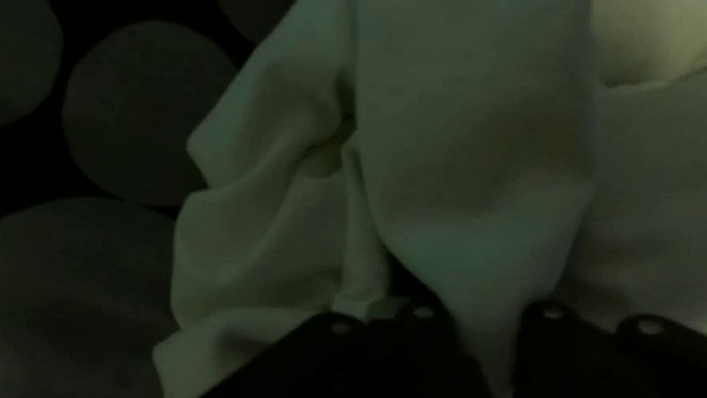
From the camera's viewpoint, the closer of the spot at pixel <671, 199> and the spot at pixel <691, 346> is the spot at pixel <691, 346>.
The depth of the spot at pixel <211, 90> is 17.2 centimeters.
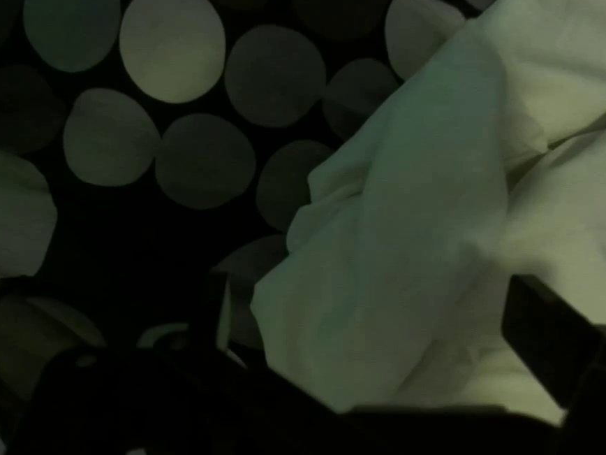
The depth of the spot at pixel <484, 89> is 22.6 centimeters.
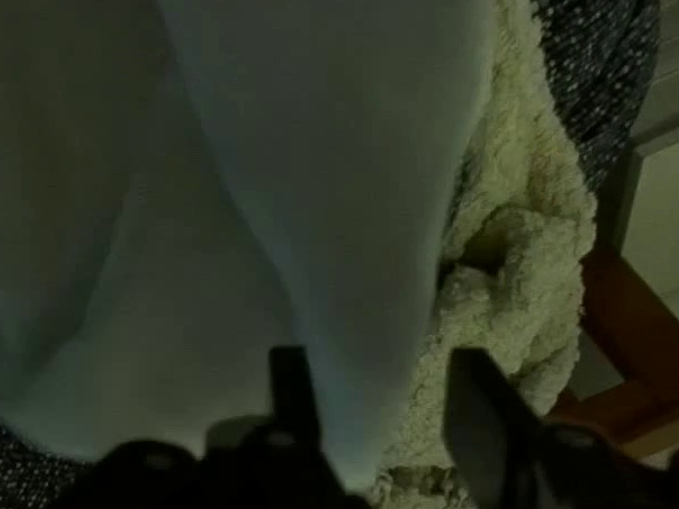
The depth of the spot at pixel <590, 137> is 68.3 centimeters.
